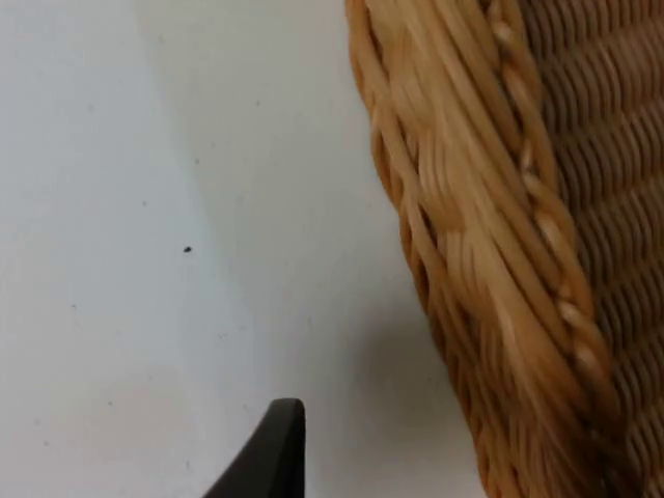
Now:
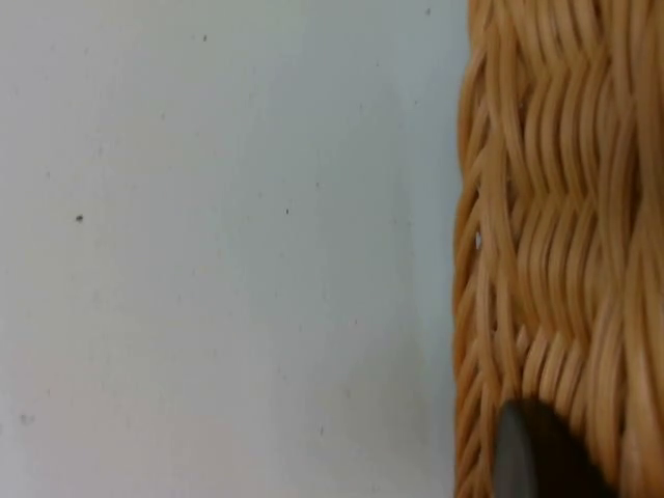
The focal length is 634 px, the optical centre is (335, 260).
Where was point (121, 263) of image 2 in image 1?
[233, 272]
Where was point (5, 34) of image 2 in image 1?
[44, 22]
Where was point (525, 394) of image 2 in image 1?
moved
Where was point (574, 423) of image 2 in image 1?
on the gripper
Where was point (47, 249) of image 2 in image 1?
[149, 274]
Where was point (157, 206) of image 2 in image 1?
[259, 197]
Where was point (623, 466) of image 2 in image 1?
on the gripper
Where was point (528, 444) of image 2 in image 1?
on the gripper
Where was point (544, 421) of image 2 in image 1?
on the gripper
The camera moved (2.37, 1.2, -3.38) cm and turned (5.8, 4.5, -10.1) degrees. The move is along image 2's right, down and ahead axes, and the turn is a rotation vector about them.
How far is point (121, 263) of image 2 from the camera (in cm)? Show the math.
In image 1: (233, 272)
Lens distortion: small
Corrected for the turn = (233, 272) rotated by (-5.8, -4.5, 10.1) degrees = (174, 314)
Disparity in x = 174 - 121 = 53 px
Pixels from centre = 174 - 335 = -161 px
Depth = (focal length · move right - pixels from centre · move ahead) / disparity = (634 · 2.37 - (-161) · (-3.38)) / 53 = (1502.58 - 544.18) / 53 = 958.4 / 53 = 18.1 cm
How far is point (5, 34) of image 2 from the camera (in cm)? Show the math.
In image 1: (44, 22)
Lens distortion: small
Corrected for the turn = (44, 22) rotated by (-5.8, -4.5, 10.1) degrees = (35, 34)
Disparity in x = 35 - 5 = 30 px
Pixels from centre = 35 - 335 = -300 px
Depth = (focal length · move right - pixels from centre · move ahead) / disparity = (634 · 2.37 - (-300) · (-3.38)) / 30 = (1502.58 - 1014) / 30 = 488.58 / 30 = 16.3 cm
